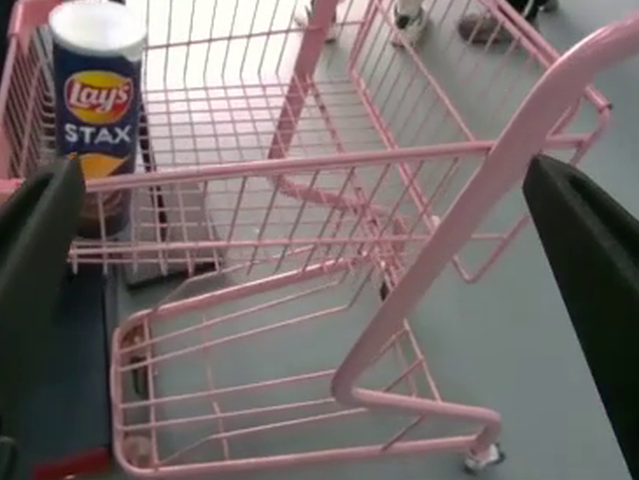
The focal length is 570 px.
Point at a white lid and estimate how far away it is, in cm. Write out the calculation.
Pixel: (97, 28)
Opposite edges: (49, 22), (146, 33)
Size in the image = sqrt((146 - 49)^2 + (33 - 22)^2) = 98 px
Physical size ≈ 6.7 cm
Depth = focal length * physical size / size in the image = 570 * 6.7 / 98 = 39.0 cm
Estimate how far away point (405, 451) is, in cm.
89.8
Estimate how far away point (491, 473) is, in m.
1.030
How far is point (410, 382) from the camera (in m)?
1.084
